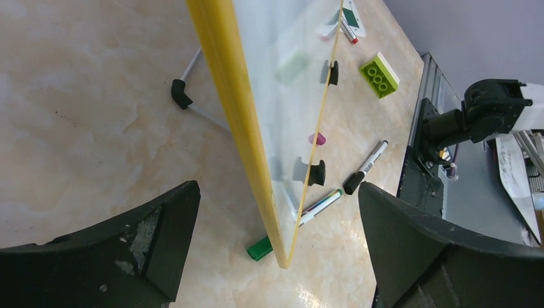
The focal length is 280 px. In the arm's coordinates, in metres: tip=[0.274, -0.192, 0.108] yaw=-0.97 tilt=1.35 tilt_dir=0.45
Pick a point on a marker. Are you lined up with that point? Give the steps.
Marker: pixel (352, 181)
Where the gripper would land if lowered straight down: (206, 219)
Offset right in the picture ≈ 0.181 m
Offset up in the picture ≈ 0.068 m
Picture right, in the arm's axes = (cos(yaw), sin(yaw)) = (cos(-0.97), sin(-0.97)) = (0.565, -0.825)
Picture up, in the arm's axes = (-sin(yaw), cos(yaw)) = (0.825, 0.565)
Move = offset right · picture right + offset up · picture up = 0.181 · (0.565, -0.825) + 0.068 · (0.825, 0.565) = (0.158, -0.111) m
Target = tip + move = (0.274, -0.192) + (0.158, -0.111) = (0.432, -0.303) m
Length of the move = √(0.158² + (-0.111)²) = 0.193 m
Lined up (within 0.02 m)? 0.193 ≥ 0.02, so no
